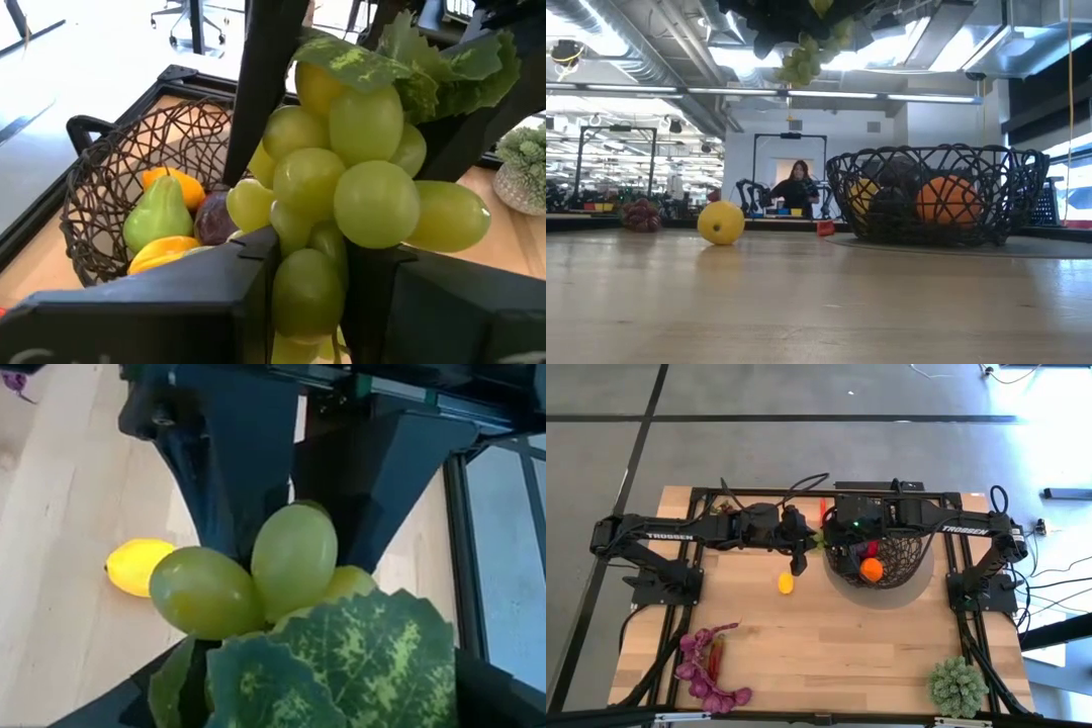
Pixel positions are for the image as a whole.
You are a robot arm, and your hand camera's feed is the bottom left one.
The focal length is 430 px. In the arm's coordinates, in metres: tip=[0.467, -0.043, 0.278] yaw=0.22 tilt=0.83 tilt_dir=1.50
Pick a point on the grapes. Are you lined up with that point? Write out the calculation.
Grapes: pixel (289, 559)
Going straight down, the gripper lands at: (297, 652)
Error right in the image ≈ -0.011 m
Error up in the image ≈ 0.014 m
Image right, in the arm's axes = (cos(yaw), sin(yaw)) = (cos(0.22), sin(0.22)) = (0.976, 0.218)
Image up, in the arm's axes = (-sin(yaw), cos(yaw)) = (-0.218, 0.976)
Move = error right × image right + error up × image up = -0.011 × (0.976, 0.218) + 0.014 × (-0.218, 0.976) = (-0.014, 0.011) m
Goal = tip + move = (0.467, -0.043) + (-0.014, 0.011) = (0.453, -0.032) m
Distance to move = √((-0.014)² + 0.011²) = 0.018 m
Lined up (within 0.02 m)? 0.018 < 0.02, so yes
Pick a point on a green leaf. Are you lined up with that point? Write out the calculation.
Green leaf: pixel (323, 687)
Going straight down, the gripper lands at: (297, 652)
Error right in the image ≈ -0.011 m (measured in the arm's xy plane; from this camera angle, the point appears right of the landing spot)
Error up in the image ≈ -0.015 m
Image right, in the arm's axes = (cos(yaw), sin(yaw)) = (cos(0.22), sin(0.22)) = (0.976, 0.218)
Image up, in the arm's axes = (-sin(yaw), cos(yaw)) = (-0.218, 0.976)
Move = error right × image right + error up × image up = -0.011 × (0.976, 0.218) + (-0.015) × (-0.218, 0.976) = (-0.007, -0.017) m
Goal = tip + move = (0.467, -0.043) + (-0.007, -0.017) = (0.460, -0.060) m
Distance to move = √((-0.007)² + (-0.017)²) = 0.018 m
Lined up (within 0.02 m)? 0.018 < 0.02, so yes
